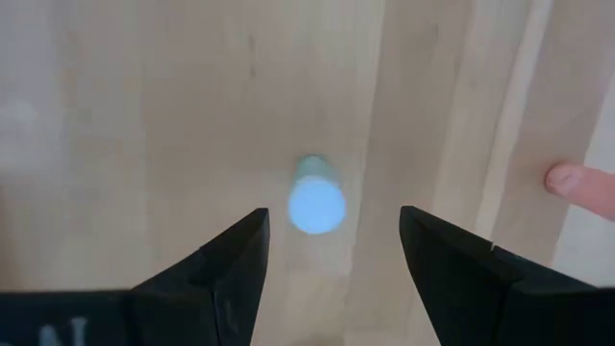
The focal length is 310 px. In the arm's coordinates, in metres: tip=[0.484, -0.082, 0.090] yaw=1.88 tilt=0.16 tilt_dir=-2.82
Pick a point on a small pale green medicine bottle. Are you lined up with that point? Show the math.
Small pale green medicine bottle: pixel (315, 204)
Spot straight below the gripper: (329, 198)
Offset right in the image ≈ -0.006 m
Offset up in the image ≈ -0.003 m
Image right, in the arm's axes = (cos(yaw), sin(yaw)) = (cos(1.88), sin(1.88)) = (-0.304, 0.953)
Image up, in the arm's axes = (-sin(yaw), cos(yaw)) = (-0.953, -0.304)
Move = offset right · image right + offset up · image up = -0.006 · (-0.304, 0.953) + (-0.003) · (-0.953, -0.304) = (0.005, -0.005) m
New position = tip + move = (0.484, -0.082) + (0.005, -0.005) = (0.489, -0.087) m
Length of the move = √(0.005² + (-0.005)²) = 0.007 m
Lined up (within 0.02 m)? 0.007 < 0.02, so yes
